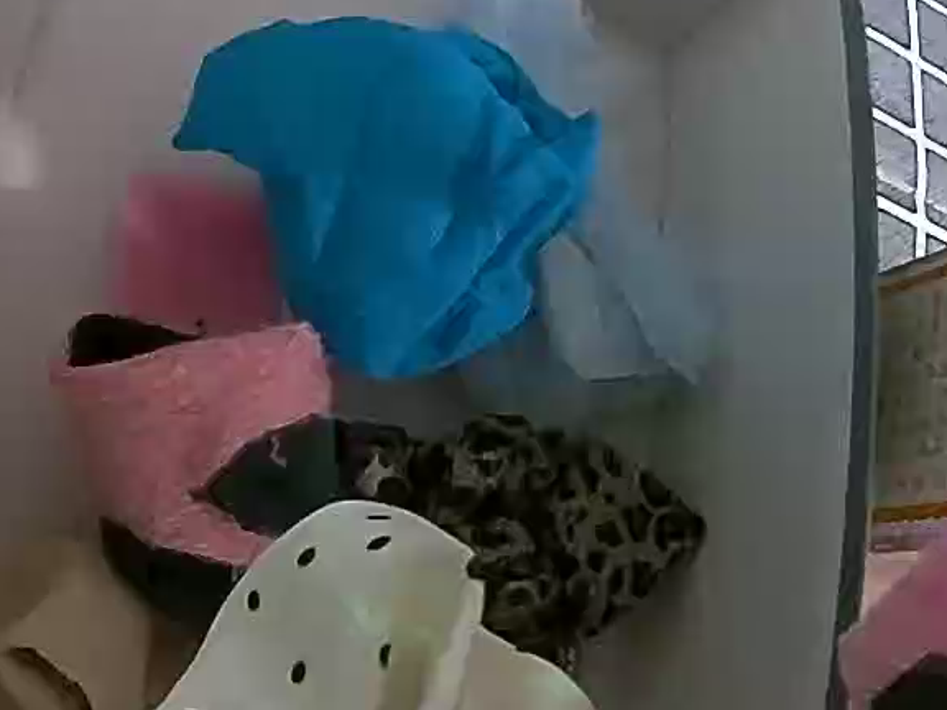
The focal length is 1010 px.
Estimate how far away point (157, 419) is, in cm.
18.9
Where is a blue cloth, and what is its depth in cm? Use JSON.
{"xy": [413, 163], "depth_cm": 19.7}
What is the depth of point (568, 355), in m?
0.242
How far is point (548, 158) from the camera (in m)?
0.200
